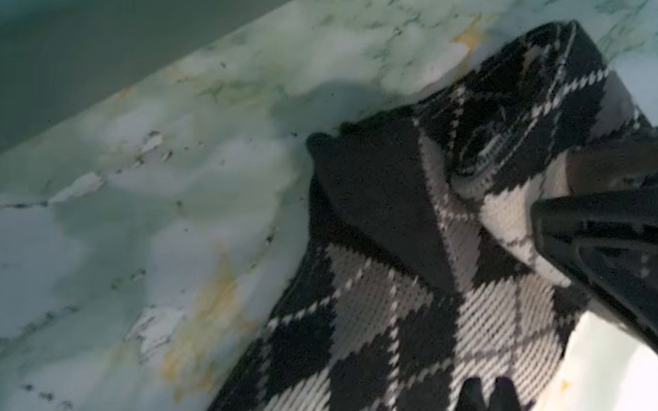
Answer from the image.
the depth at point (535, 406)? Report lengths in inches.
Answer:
6.0
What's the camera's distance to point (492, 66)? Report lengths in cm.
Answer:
13.6
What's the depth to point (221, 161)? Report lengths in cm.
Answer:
14.0
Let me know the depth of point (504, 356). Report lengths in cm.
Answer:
13.7
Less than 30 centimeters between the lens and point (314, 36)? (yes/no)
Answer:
yes
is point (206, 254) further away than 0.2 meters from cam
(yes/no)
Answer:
no
